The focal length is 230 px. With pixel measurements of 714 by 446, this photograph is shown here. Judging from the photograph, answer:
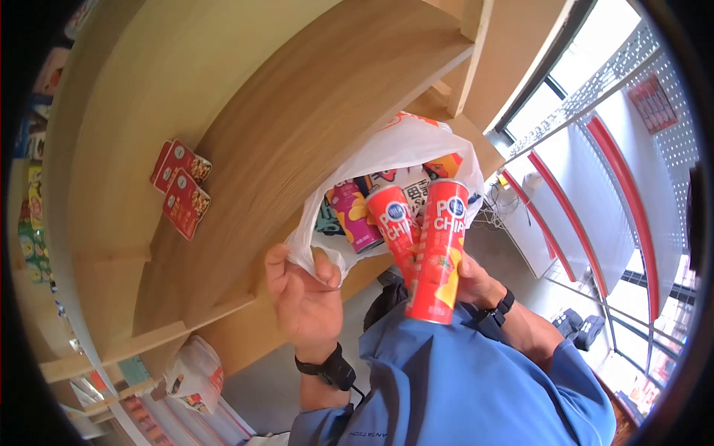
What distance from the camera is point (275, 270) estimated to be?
255 millimetres

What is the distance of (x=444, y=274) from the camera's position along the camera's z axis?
0.899 feet

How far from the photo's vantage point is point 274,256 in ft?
0.797

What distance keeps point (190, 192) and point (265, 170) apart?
20.1 cm

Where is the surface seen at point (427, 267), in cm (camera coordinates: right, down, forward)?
(9.4, 6.3, 28.5)

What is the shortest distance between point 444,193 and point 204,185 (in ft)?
1.533

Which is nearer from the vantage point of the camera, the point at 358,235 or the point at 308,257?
the point at 308,257

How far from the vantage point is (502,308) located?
0.315 meters

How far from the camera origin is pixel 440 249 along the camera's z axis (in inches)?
11.38

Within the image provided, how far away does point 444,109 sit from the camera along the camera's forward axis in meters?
0.588

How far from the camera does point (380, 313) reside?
0.557m

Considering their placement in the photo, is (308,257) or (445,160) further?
(445,160)

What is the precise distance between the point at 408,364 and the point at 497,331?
0.164 metres

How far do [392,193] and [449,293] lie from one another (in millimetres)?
183

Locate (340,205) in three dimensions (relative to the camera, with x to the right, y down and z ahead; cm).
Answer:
(-3.0, -2.6, 43.1)

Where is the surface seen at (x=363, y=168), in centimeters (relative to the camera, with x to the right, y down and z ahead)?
(1.2, -7.8, 34.7)

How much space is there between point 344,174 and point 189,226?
375 mm

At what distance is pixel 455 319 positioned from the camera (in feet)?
1.184

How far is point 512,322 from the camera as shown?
0.296m

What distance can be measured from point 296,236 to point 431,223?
7.18 inches
